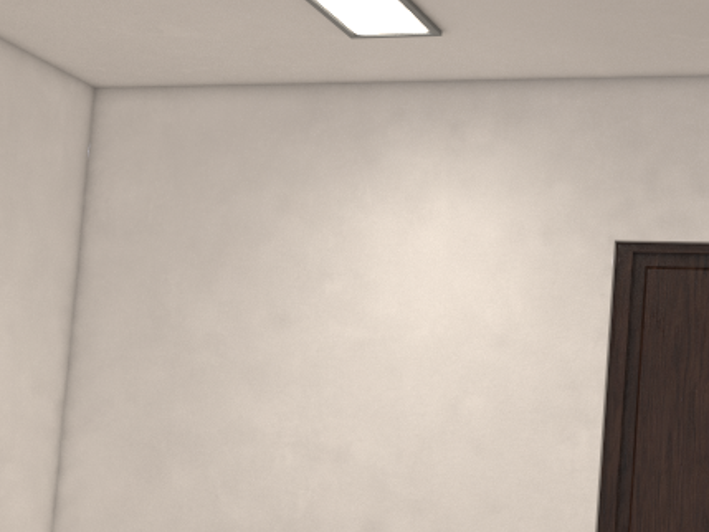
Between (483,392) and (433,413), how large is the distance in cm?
20

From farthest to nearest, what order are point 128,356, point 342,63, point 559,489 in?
point 128,356, point 342,63, point 559,489

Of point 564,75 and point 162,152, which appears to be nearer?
point 564,75

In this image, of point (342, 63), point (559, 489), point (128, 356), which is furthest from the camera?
point (128, 356)

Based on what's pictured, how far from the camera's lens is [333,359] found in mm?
5465

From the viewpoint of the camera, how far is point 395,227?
5461 mm

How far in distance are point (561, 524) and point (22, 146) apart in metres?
2.44

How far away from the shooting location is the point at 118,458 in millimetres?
5734

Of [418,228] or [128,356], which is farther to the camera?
[128,356]

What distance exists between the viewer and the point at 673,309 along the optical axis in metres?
5.06

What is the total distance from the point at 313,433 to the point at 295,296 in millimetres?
526

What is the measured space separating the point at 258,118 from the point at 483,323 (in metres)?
1.24

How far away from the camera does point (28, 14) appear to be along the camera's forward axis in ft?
17.0

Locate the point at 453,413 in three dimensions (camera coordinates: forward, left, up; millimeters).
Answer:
(5254, -357, -534)

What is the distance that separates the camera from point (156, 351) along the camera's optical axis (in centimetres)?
575

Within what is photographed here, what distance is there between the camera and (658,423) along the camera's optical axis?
197 inches

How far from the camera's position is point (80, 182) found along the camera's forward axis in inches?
235

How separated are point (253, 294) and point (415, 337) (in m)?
0.68

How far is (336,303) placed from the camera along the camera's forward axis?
18.1 feet

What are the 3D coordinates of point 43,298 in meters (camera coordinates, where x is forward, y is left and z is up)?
(5.74, 1.19, -0.13)

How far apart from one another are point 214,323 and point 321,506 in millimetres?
838

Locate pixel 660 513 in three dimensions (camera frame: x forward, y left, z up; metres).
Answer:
(4.96, -1.05, -0.85)

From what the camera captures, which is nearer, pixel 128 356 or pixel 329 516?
pixel 329 516
